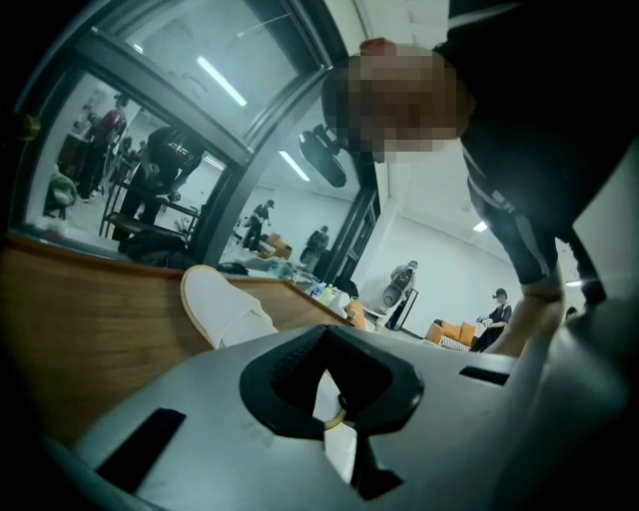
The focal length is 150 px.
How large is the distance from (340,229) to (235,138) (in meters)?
1.912

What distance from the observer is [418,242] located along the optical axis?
10.862ft

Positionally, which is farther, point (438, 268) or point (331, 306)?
point (438, 268)

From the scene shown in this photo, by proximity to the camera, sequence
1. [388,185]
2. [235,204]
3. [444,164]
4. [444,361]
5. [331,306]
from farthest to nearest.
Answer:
1. [388,185]
2. [444,164]
3. [331,306]
4. [235,204]
5. [444,361]

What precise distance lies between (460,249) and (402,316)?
2.213 m

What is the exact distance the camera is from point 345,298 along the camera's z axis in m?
1.444

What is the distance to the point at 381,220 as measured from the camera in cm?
292.5

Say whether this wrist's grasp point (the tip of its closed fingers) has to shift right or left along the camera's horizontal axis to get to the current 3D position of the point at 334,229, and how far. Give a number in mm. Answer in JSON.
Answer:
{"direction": "right", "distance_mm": 181}

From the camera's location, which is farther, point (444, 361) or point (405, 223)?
point (405, 223)

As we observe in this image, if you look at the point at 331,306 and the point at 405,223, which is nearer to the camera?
the point at 331,306

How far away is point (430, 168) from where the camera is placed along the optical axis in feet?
6.522

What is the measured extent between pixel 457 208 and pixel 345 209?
238.2 cm

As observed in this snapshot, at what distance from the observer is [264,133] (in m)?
0.545

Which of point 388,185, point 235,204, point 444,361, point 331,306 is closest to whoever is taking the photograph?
point 444,361

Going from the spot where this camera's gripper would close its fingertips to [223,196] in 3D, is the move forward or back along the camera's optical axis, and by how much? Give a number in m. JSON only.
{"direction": "forward", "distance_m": 0.460}

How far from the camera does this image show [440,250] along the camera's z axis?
3104 millimetres

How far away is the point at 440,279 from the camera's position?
2990mm

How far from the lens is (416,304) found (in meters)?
3.067

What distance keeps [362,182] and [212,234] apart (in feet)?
7.218

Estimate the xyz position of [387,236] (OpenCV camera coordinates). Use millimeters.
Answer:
(1454, -374, 3170)

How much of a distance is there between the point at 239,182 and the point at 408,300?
367.1 centimetres

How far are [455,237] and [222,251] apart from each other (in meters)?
4.486

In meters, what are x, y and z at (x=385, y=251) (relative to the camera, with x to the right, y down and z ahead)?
(1.555, -0.045, 3.518)

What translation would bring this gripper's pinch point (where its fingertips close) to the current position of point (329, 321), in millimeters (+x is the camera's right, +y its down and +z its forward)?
(13, 134, 275)

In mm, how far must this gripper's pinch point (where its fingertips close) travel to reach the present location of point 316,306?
347

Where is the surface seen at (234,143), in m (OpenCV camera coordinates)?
(-0.352, -0.440, 0.472)

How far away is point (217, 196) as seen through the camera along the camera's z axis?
587 mm
